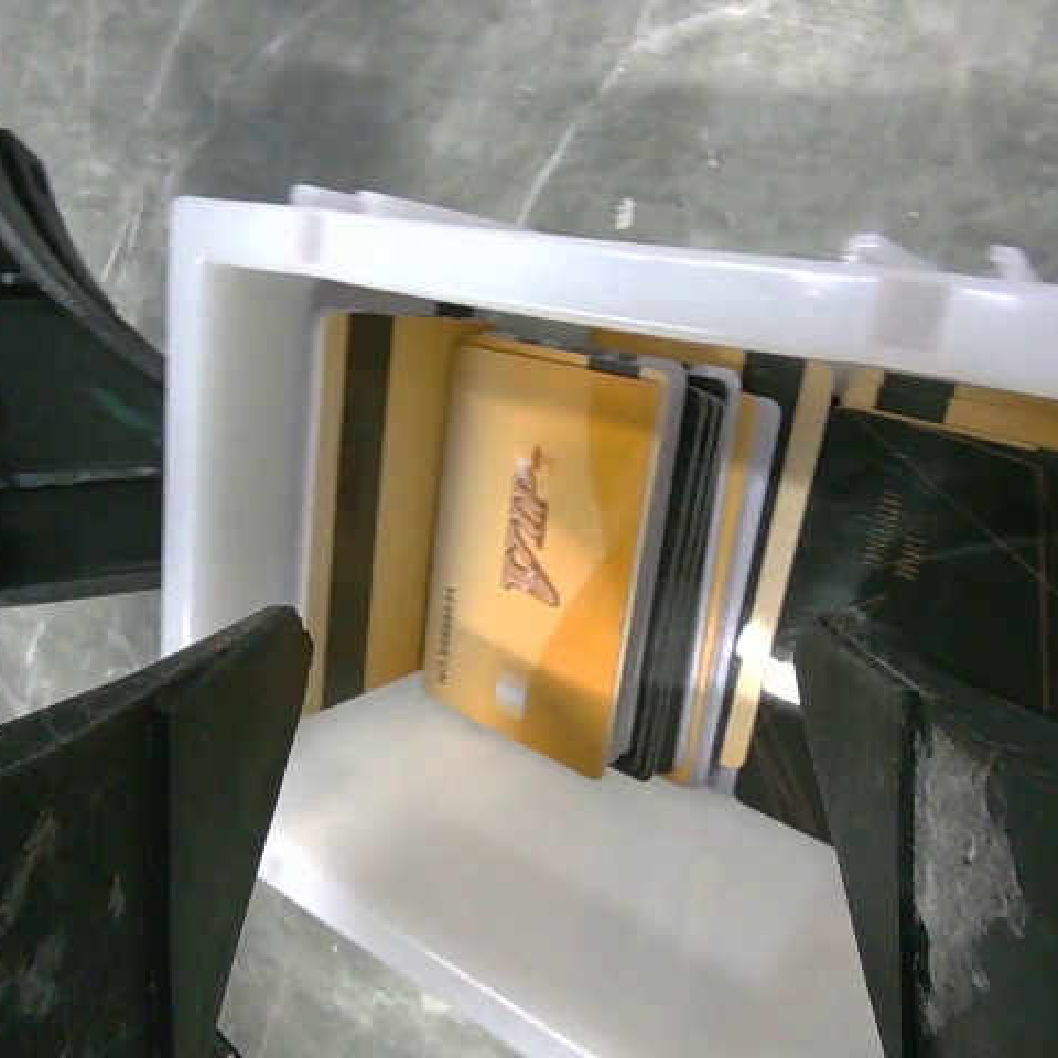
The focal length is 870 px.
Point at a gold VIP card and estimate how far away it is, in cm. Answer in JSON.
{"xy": [549, 441], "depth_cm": 18.2}
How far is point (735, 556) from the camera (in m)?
0.17
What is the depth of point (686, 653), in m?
0.18
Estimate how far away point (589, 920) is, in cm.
15.1
